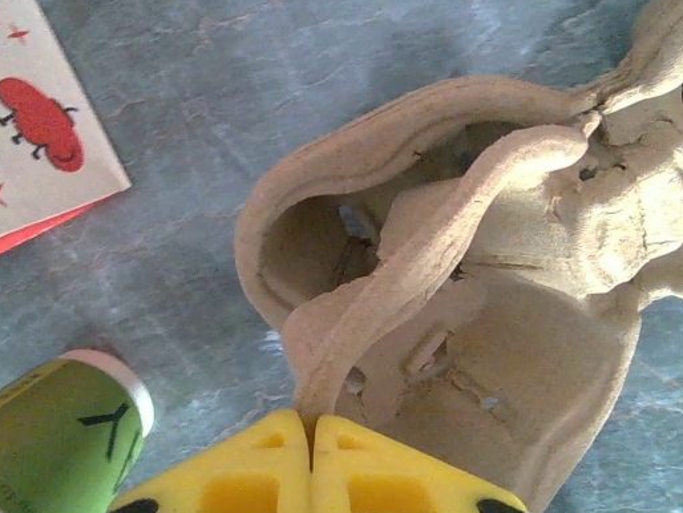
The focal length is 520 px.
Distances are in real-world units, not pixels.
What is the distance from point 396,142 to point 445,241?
0.038 m

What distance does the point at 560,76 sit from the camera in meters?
0.180

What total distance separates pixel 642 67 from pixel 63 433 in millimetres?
230

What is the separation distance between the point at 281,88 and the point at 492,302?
0.111 metres

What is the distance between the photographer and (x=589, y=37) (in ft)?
0.575

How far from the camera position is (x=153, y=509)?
61 mm

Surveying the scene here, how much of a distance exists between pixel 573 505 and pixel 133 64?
0.268 metres

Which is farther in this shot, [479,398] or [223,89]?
[223,89]

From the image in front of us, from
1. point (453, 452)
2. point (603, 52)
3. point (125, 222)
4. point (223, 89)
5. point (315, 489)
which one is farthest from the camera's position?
point (125, 222)

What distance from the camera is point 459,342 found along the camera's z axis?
0.491 ft

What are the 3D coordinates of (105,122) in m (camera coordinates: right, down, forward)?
(-0.099, -0.056, 0.210)

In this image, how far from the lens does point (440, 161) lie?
137 mm

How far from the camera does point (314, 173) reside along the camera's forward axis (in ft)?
0.438

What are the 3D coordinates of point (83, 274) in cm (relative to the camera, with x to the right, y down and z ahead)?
(-12.1, 0.8, 23.7)

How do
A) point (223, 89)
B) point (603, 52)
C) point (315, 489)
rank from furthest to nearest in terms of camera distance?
1. point (223, 89)
2. point (603, 52)
3. point (315, 489)

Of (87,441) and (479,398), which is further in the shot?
(87,441)

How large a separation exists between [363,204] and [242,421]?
141mm

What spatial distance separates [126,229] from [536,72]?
0.176 m

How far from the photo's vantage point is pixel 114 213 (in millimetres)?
224

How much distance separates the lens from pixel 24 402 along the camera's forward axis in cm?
20.2

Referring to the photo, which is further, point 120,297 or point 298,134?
point 120,297

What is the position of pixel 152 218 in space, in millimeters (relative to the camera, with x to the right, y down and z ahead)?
(-83, -17, 222)

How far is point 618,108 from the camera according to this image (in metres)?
0.131
